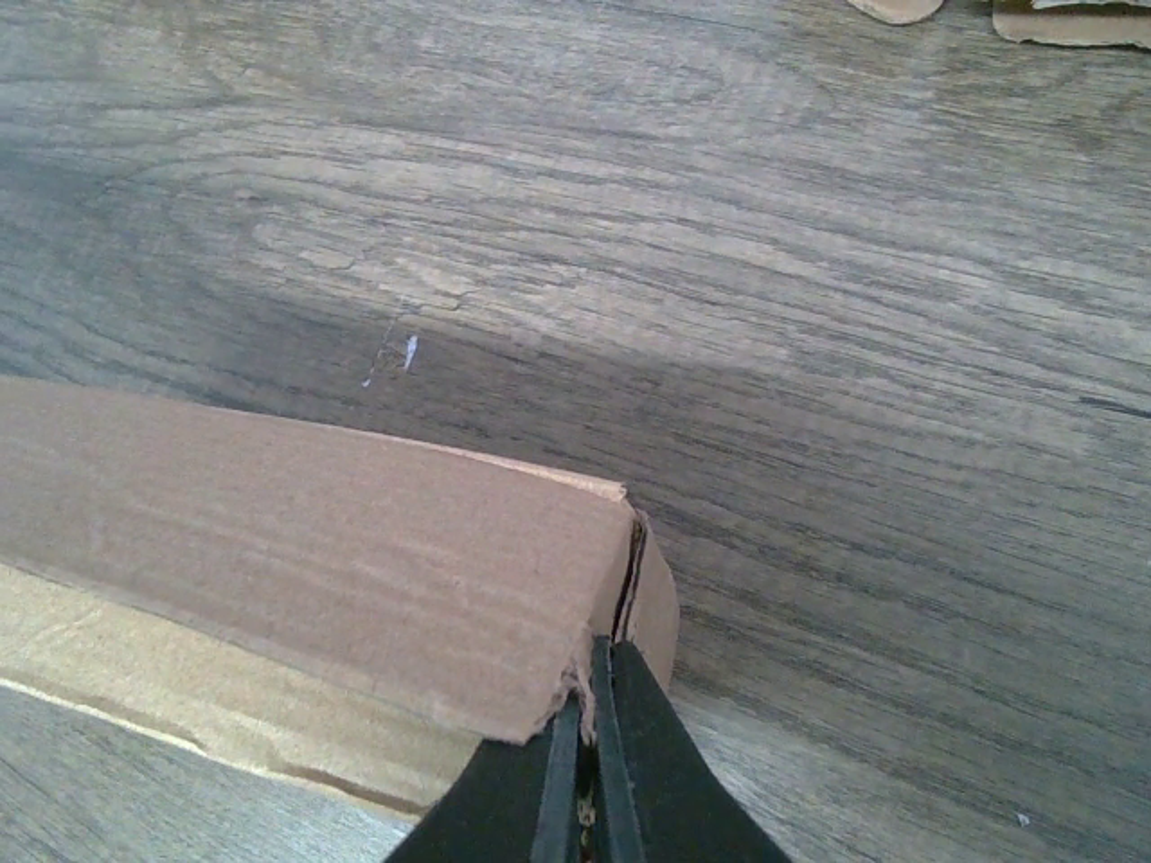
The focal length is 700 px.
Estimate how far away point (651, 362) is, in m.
0.206
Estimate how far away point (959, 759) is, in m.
0.162
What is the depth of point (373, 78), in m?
0.263
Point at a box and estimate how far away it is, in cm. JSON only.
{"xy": [321, 606], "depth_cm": 8.1}
